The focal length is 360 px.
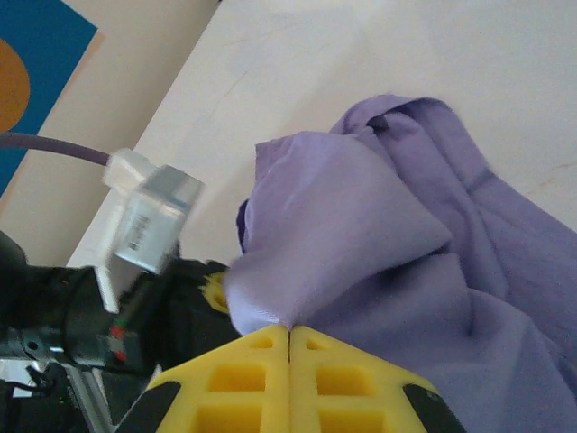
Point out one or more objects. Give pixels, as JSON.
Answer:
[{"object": "lavender t-shirt", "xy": [361, 216]}]

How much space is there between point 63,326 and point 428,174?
268mm

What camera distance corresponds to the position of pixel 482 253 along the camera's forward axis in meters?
0.238

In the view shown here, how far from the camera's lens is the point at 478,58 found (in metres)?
0.310

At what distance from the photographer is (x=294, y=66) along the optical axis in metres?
0.461

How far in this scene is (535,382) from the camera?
17.4cm

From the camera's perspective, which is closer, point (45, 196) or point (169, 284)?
point (169, 284)

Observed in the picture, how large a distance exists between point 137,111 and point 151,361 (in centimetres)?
64.7

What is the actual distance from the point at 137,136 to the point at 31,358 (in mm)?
607

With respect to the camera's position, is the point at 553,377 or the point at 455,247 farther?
the point at 455,247

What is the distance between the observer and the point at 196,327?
0.190 meters

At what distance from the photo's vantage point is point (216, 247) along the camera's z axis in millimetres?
425

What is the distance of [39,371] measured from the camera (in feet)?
1.693

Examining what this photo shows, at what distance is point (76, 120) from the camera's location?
2.124ft

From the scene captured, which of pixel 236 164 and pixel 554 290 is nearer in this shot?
pixel 554 290

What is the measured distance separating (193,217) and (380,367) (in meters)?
0.430

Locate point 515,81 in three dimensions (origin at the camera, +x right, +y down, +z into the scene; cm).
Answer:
(18.5, -10.9, 28.4)

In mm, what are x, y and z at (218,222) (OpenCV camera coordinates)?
(-84, 7, 440)
